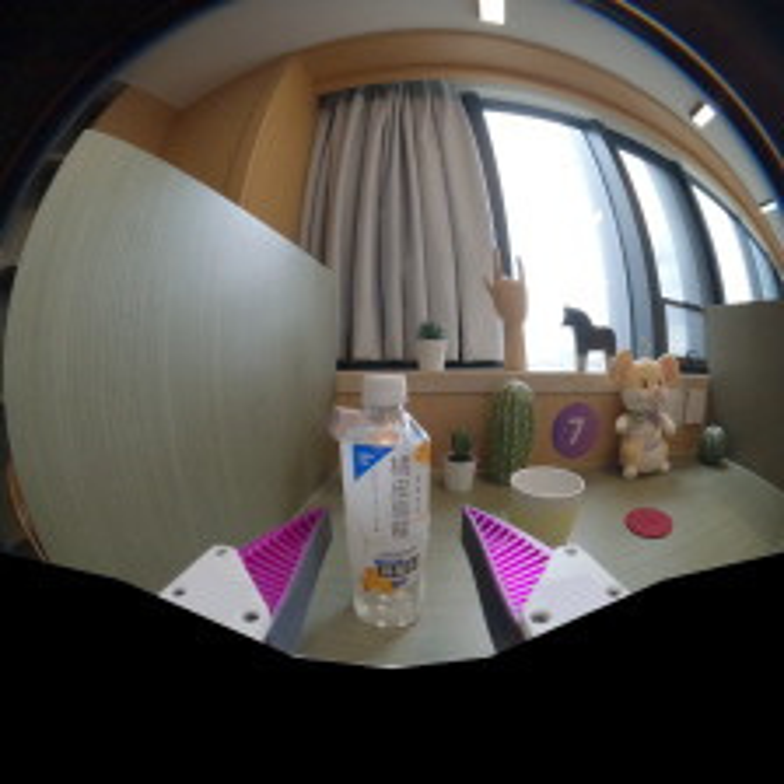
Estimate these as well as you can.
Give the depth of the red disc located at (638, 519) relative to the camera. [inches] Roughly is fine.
12 inches

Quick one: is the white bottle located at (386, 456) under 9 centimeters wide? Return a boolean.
true

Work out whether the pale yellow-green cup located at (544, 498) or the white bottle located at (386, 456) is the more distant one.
the pale yellow-green cup

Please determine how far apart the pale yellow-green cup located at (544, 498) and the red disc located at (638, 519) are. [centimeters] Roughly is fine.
22 centimeters

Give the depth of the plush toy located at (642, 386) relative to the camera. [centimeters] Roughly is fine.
44 centimeters

